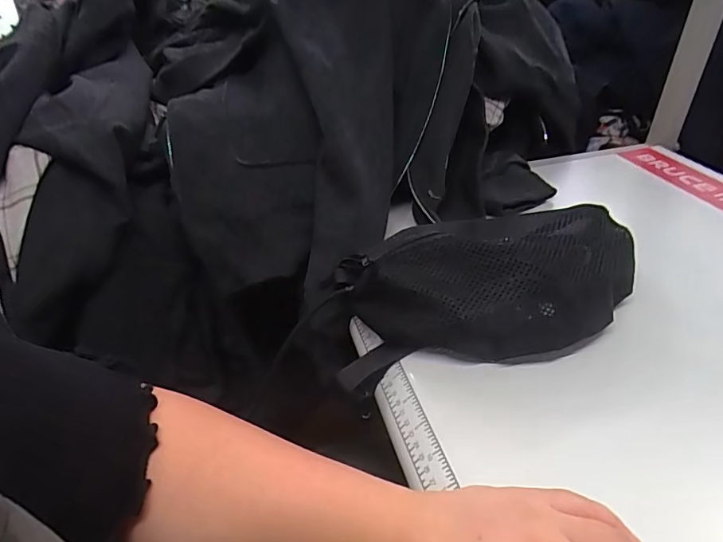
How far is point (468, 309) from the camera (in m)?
0.368
